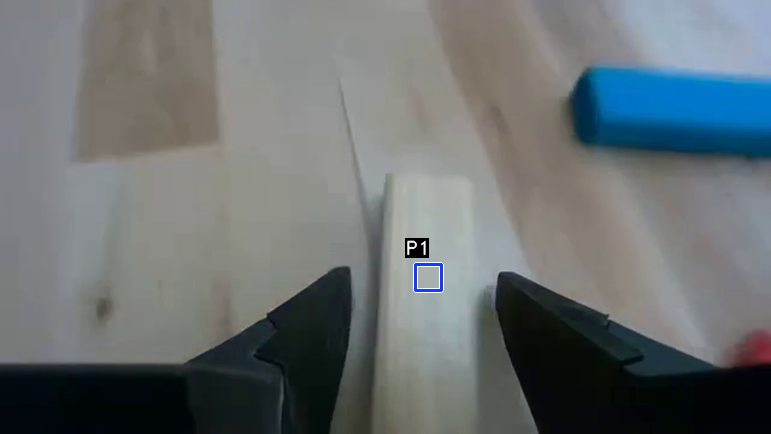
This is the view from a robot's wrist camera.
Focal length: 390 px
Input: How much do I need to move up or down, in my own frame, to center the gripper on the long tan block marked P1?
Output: Moving 0.3 centimeters up aligns it.
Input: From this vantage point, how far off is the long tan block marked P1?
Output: Roughly 10.7 centimeters.
